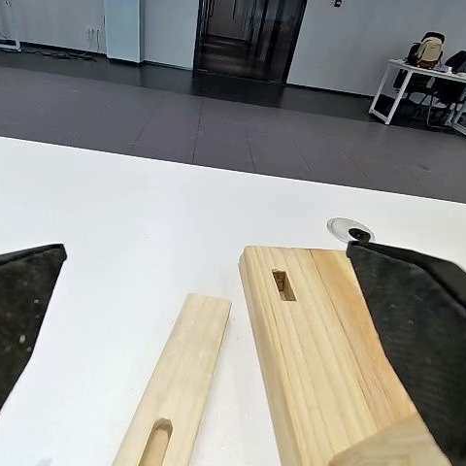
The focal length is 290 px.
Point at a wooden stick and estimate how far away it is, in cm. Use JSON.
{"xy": [161, 436], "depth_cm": 17.1}
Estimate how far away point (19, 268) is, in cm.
7.6
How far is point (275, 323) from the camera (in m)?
0.224
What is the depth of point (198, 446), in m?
0.175
